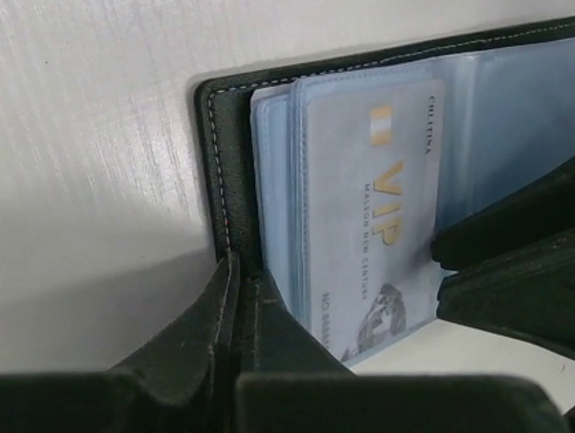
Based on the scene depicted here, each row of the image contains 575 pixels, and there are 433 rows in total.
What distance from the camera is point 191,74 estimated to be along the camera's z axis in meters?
0.13

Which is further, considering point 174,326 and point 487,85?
point 487,85

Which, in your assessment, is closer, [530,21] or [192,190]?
[192,190]

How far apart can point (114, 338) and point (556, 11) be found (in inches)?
7.43

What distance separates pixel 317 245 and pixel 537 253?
6.0cm

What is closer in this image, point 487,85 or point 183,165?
point 183,165

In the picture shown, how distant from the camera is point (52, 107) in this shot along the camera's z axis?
0.385 ft

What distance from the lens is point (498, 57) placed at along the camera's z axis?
174 millimetres

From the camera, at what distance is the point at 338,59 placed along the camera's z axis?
0.15 meters

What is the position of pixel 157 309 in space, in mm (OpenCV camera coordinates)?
(-36, 25, 146)

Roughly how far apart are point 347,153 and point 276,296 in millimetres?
53

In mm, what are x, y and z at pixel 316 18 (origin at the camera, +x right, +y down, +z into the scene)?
(8, -54, 146)

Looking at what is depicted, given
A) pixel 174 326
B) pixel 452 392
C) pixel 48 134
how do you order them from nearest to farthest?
pixel 452 392
pixel 174 326
pixel 48 134

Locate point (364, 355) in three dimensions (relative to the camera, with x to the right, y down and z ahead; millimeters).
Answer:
(25, 46, 179)

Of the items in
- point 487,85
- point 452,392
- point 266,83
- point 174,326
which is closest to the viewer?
point 452,392

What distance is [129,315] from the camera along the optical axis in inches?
5.58

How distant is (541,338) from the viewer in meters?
0.16

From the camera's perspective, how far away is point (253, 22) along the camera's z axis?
0.448 feet

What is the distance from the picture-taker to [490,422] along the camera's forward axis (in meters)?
0.03

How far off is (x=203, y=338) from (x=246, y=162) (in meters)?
0.06

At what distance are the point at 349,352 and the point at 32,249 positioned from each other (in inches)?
3.99

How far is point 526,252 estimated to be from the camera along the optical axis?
151mm

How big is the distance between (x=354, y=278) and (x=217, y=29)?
0.08 m
